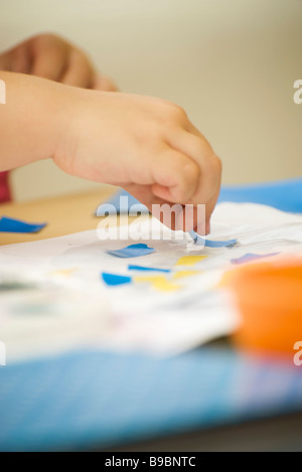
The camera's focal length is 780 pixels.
the paper cutout scrap at <210, 242> range from camera: 415 mm.
which farther the point at <294, 365> vs the blue paper shape at <121, 204>: The blue paper shape at <121, 204>.
the point at <153, 321> depth: 279 mm.
line length the paper cutout scrap at <210, 242> to the blue paper shape at <121, 204>: 164 mm.
true distance the point at <153, 321> to the point at <111, 153>: 118 mm.
the point at <111, 153> camera distance: 372 mm.
